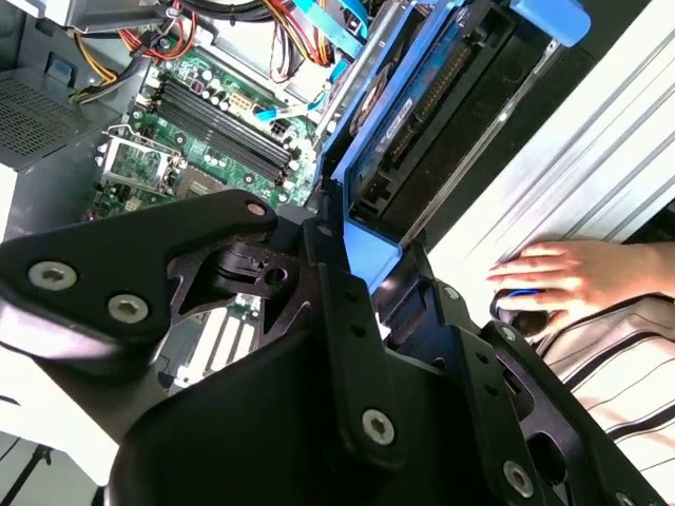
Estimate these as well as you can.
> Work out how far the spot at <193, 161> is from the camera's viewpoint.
42.1 centimeters.
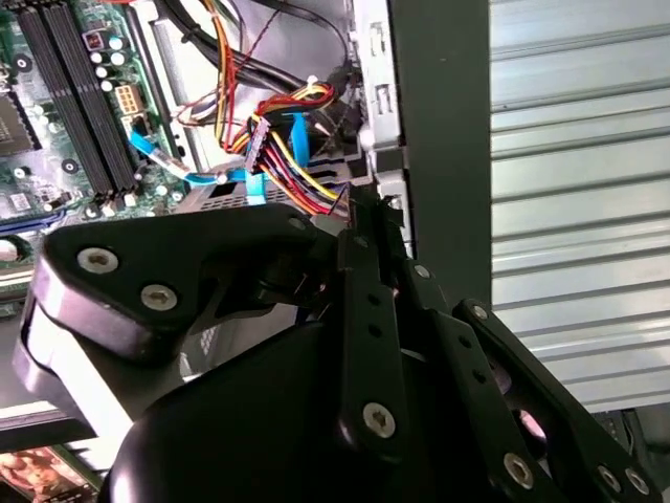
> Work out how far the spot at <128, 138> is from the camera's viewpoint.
32.2 centimeters.
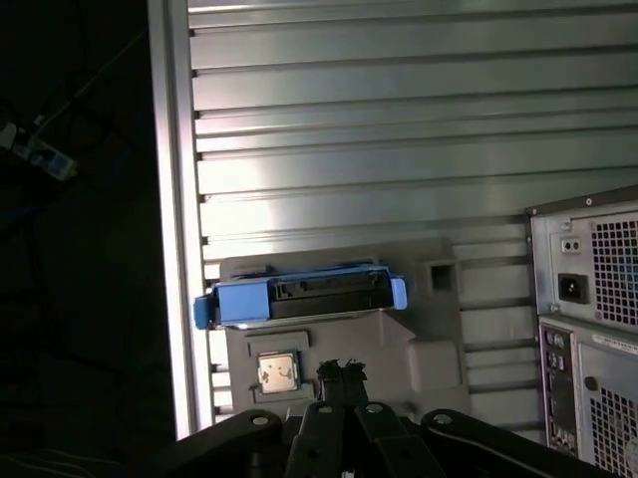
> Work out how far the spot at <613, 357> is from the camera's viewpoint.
27.5 centimeters.
